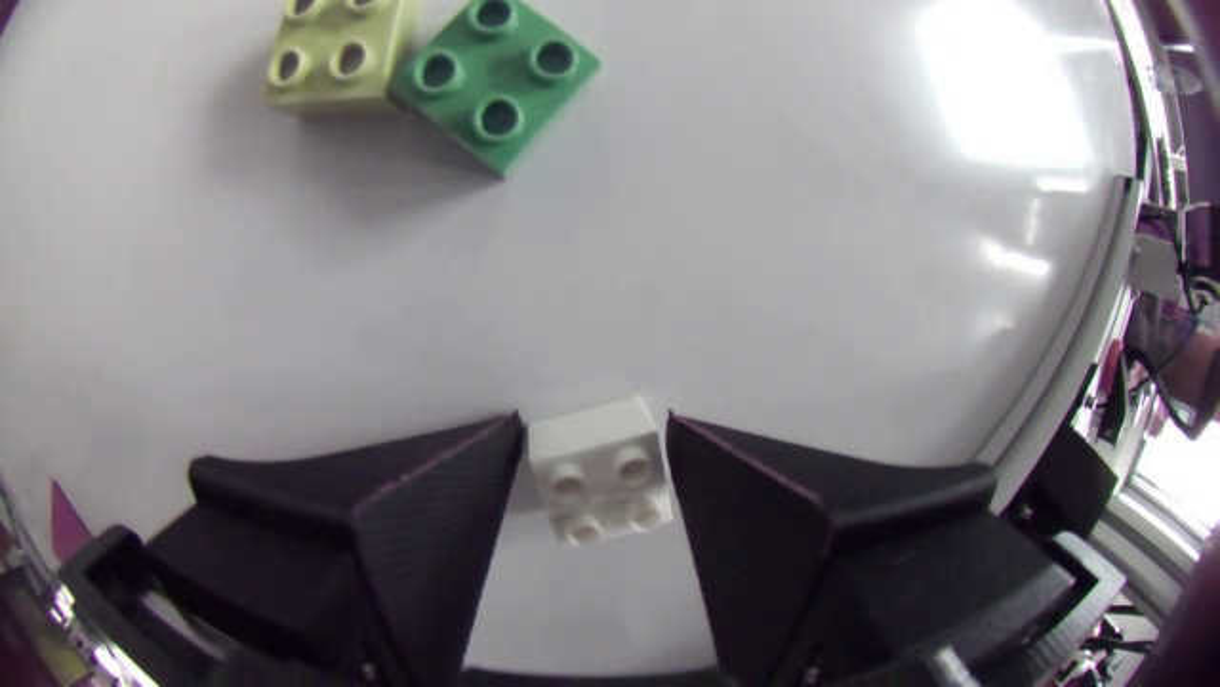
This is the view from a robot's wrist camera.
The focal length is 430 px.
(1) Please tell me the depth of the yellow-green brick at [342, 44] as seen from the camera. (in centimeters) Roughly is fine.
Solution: 7 centimeters
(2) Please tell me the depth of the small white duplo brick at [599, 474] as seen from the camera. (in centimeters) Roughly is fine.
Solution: 10 centimeters
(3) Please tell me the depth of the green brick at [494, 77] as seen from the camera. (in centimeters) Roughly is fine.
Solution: 7 centimeters
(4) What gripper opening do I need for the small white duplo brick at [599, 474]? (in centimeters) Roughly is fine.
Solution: 3 centimeters
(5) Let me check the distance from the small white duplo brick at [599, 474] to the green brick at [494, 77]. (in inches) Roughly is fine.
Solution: 4 inches
